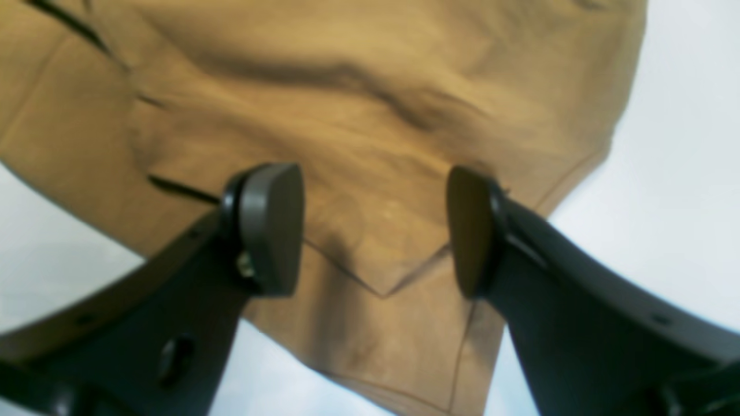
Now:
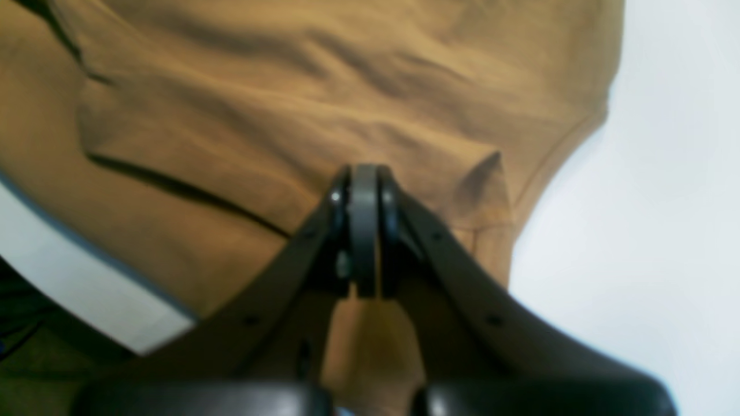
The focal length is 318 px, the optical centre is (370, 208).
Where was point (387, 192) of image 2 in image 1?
moved
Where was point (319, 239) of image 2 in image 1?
on the gripper
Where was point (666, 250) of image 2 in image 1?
out of view
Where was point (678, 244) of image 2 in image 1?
out of view
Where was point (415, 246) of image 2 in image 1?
on the gripper
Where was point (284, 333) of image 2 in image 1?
on the gripper
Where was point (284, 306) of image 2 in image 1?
on the gripper
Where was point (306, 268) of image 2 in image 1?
on the gripper
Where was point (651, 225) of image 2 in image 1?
out of view
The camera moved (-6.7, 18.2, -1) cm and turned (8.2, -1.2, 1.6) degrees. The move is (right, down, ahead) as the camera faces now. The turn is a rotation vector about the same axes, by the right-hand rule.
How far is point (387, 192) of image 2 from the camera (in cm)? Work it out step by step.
Match in image 1: it moved, so can't triangulate
Depth ≈ 9.6 cm
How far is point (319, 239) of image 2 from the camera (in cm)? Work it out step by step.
Match in image 1: it moves with the camera, so can't triangulate
Depth ≈ 8.2 cm
